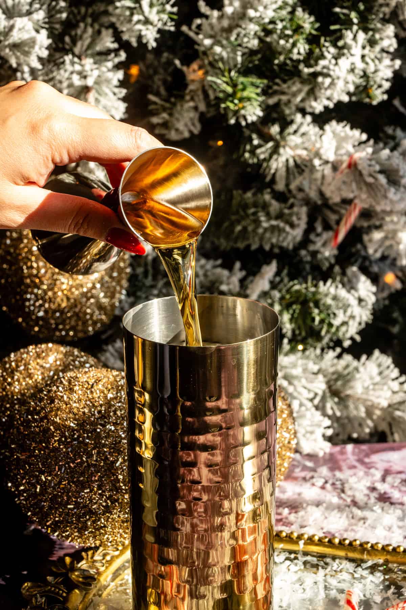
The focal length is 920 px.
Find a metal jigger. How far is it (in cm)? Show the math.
Location: (135, 186)
Edge pixels: (43, 257), (203, 168)
Size in pixels = sqrt((203 - 43)**2 + (257 - 168)**2) = 183 px
Real size ~ 10.4 cm
Distance = focal length * real size / size in pixels = 920 * 10.4 / 183 = 52.3 cm
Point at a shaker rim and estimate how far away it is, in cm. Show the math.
Location: (203, 346)
Edge pixels: (122, 324), (279, 324)
Size in pixels = 279 - 122 = 157 px
Real size ~ 8.3 cm
Distance = focal length * real size / size in pixels = 920 * 8.3 / 157 = 48.6 cm
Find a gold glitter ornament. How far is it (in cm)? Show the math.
Location: (284, 436)
Edge pixels: (280, 480), (284, 393)
Size in pixels = sqrt((284 - 280)**2 + (480 - 393)**2) = 87 px
Real size ~ 6.4 cm
Distance = focal length * real size / size in pixels = 920 * 6.4 / 87 = 67.7 cm
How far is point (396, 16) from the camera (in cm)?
78.8
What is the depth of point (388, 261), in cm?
88.0
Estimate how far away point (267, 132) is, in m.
0.788
